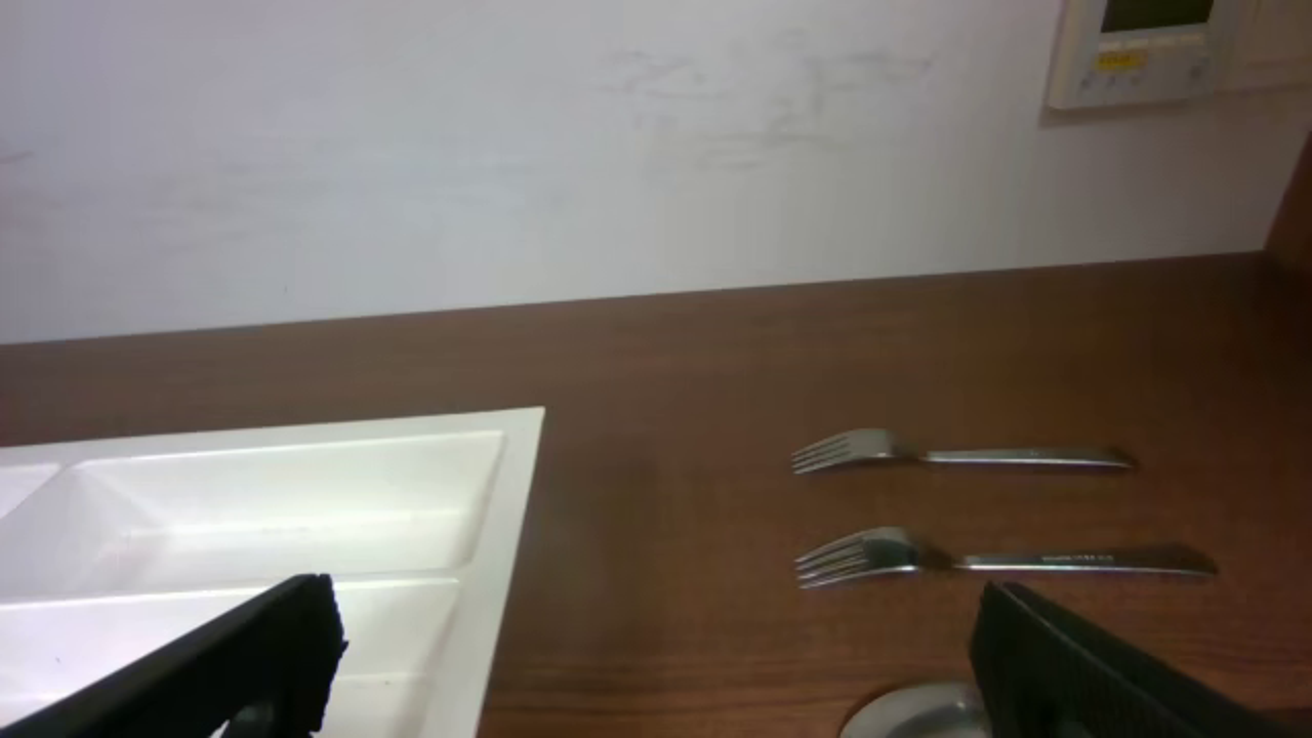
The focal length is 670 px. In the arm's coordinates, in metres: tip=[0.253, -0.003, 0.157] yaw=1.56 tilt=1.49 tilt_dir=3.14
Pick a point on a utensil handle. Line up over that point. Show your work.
Utensil handle: at (1032, 458)
Where the gripper would land: below the image
Error right in the image ~ 0.202 m
Error up in the image ~ 0.238 m
Image right, in the arm's axes = (cos(yaw), sin(yaw)) = (cos(1.56), sin(1.56)) = (0.011, 1.000)
Image up, in the arm's axes = (-sin(yaw), cos(yaw)) = (-1.000, 0.011)
Move = error right * image right + error up * image up = 0.202 * (0.011, 1.000) + 0.238 * (-1.000, 0.011) = (-0.236, 0.205) m
Target = tip + move = (0.253, -0.003) + (-0.236, 0.205) = (0.017, 0.202) m
Distance to move = sqrt((-0.236)**2 + 0.205**2) = 0.313 m
Lined up before the move (within 0.02 m)? 0.313 >= 0.02, so no
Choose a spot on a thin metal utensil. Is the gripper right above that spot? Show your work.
Thin metal utensil: at (868, 443)
Where the gripper would land: below the image
Error right in the image ~ 0.115 m
Error up in the image ~ 0.258 m
Image right, in the arm's axes = (cos(yaw), sin(yaw)) = (cos(1.56), sin(1.56)) = (0.011, 1.000)
Image up, in the arm's axes = (-sin(yaw), cos(yaw)) = (-1.000, 0.011)
Move = error right * image right + error up * image up = 0.115 * (0.011, 1.000) + 0.258 * (-1.000, 0.011) = (-0.257, 0.118) m
Target = tip + move = (0.253, -0.003) + (-0.257, 0.118) = (-0.004, 0.115) m
Distance to move = sqrt((-0.257)**2 + 0.118**2) = 0.283 m
Lined up (within 0.02 m)? 0.283 >= 0.02, so no
